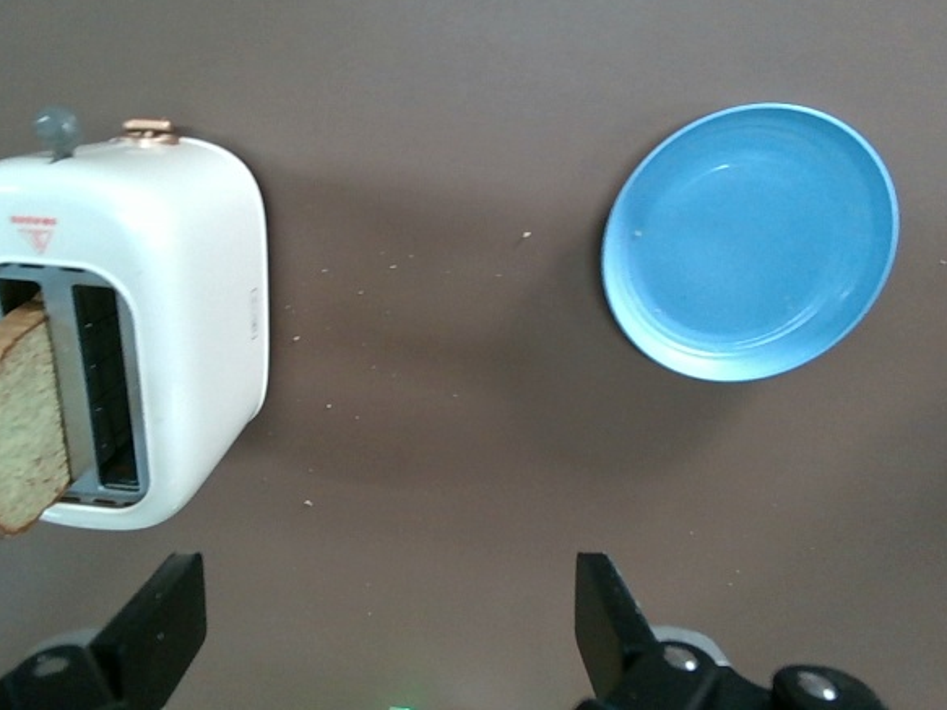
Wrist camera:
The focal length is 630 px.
measured fingertip distance to the toaster at pixel <111, 329>:
271 mm
